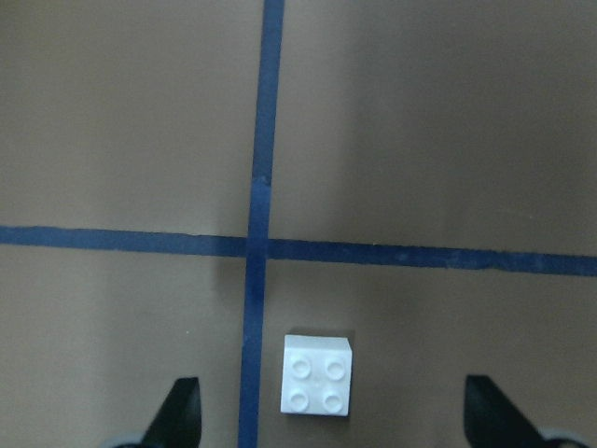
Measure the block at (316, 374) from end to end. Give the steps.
Actual span ≈ 3.2 cm
Edge pixels: (314, 413), (319, 337)
Span in pixels = √((319 − 314)² + (413 − 337)²) = 76 px
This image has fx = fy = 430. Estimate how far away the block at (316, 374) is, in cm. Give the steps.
Depth = focal length × actual span ÷ span in pixels = 430 × 3.2 ÷ 76 = 18.1 cm
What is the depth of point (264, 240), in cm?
19.4
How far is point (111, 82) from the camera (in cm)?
19.2
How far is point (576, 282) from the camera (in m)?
0.195
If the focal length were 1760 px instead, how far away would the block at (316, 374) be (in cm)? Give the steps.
Depth = focal length × actual span ÷ span in pixels = 1760 × 3.2 ÷ 76 = 74.1 cm
